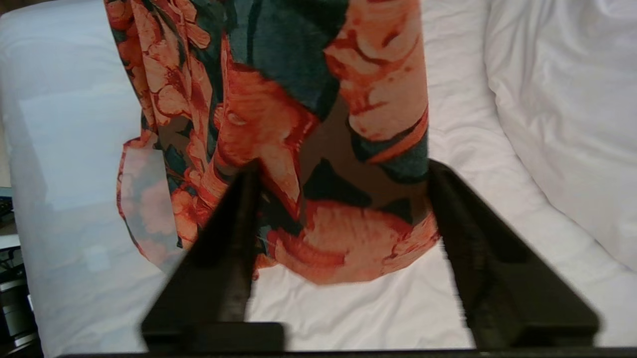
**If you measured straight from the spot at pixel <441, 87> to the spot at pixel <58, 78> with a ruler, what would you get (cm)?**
Looks like 86.4 centimetres.

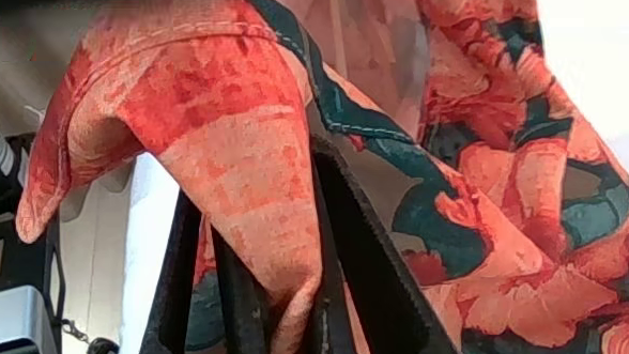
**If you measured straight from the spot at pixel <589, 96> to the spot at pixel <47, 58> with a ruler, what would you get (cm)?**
Looks like 116.3 centimetres.

